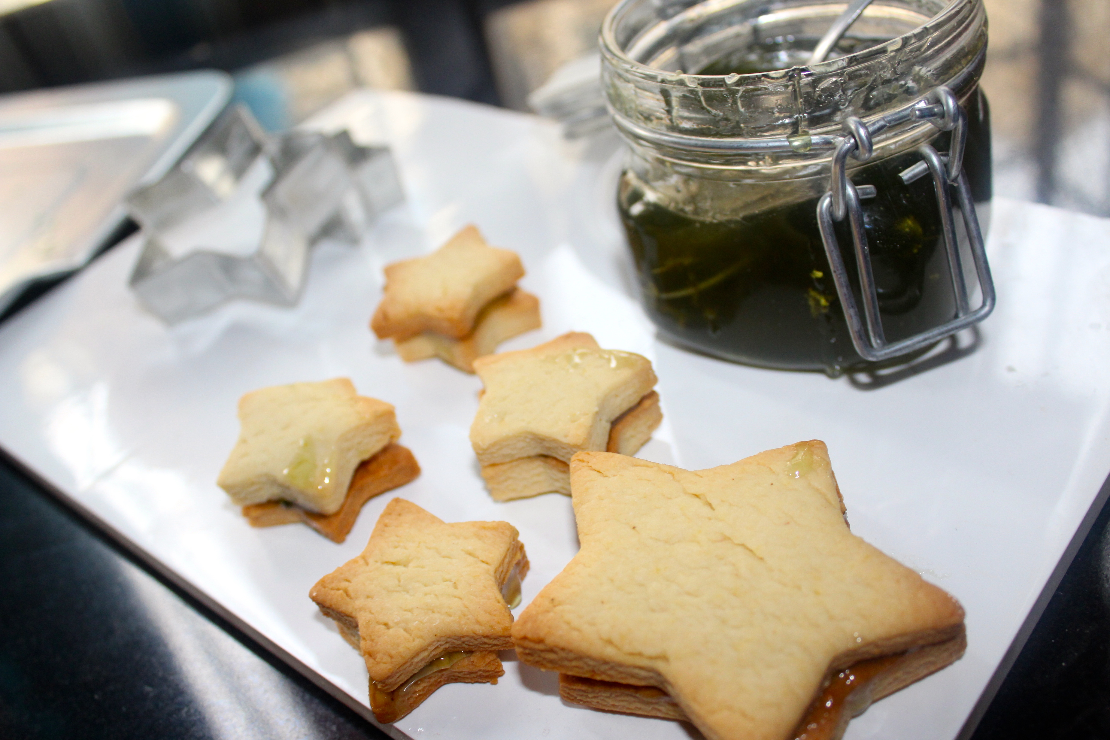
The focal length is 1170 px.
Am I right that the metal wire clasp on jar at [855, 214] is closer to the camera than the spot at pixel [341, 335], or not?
Yes
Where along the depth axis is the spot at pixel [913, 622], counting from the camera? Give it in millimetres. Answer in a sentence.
The spot at pixel [913, 622] appears at a camera distance of 196 mm.
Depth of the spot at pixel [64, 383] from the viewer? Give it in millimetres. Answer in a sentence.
The z-distance from the camera to the spot at pixel [64, 383] is 329 mm.
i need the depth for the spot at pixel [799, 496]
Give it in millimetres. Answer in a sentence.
The spot at pixel [799, 496] appears at a camera distance of 218 mm.
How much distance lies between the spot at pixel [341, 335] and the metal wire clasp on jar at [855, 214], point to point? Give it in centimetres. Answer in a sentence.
As the crow flies, the spot at pixel [341, 335] to the metal wire clasp on jar at [855, 214] is 15 cm.
